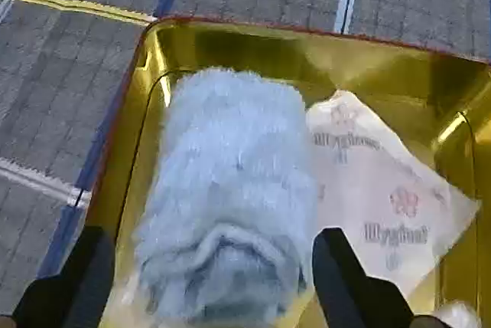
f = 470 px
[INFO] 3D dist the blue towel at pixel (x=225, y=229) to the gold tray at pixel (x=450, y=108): 15.6 cm
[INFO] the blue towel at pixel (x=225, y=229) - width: 6.1 cm
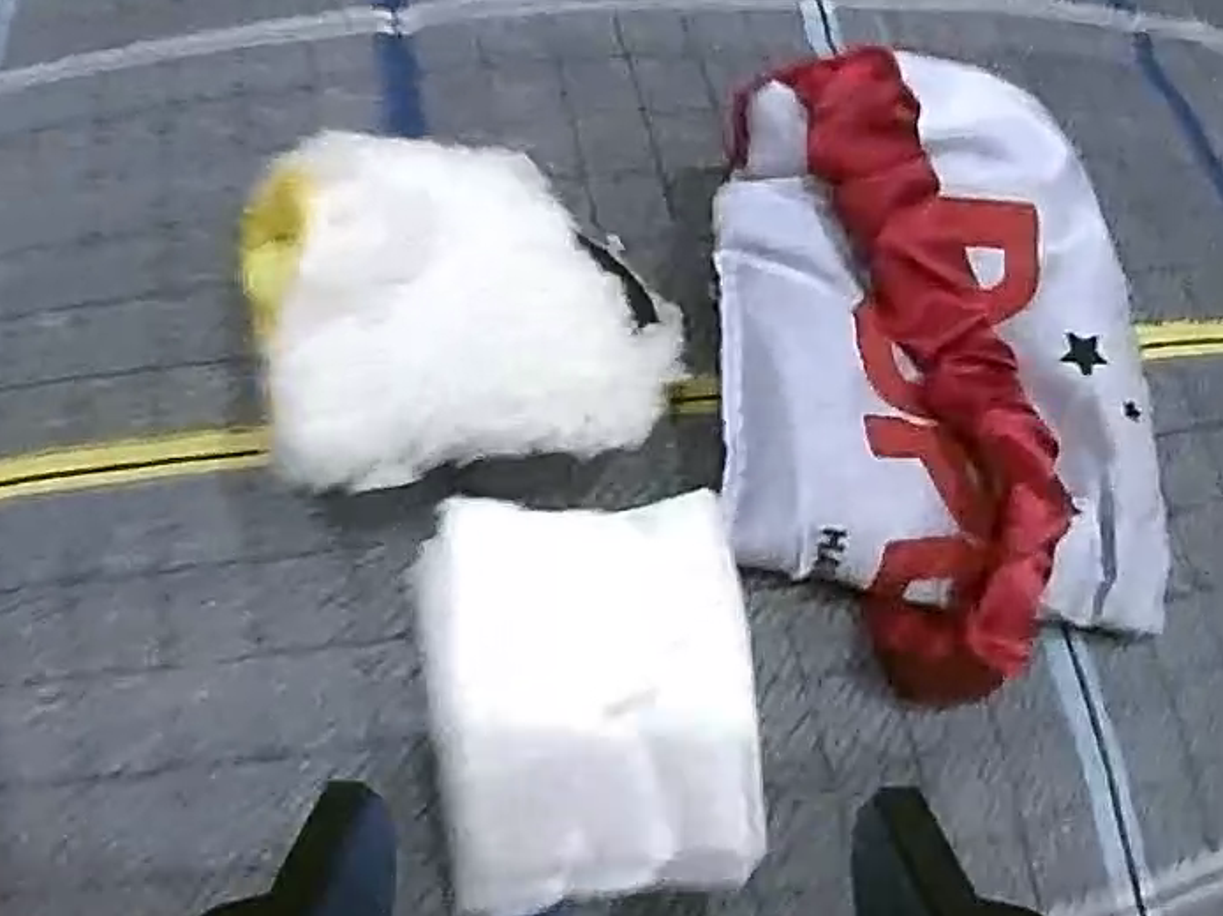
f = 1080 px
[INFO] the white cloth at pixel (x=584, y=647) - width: 4.8 cm
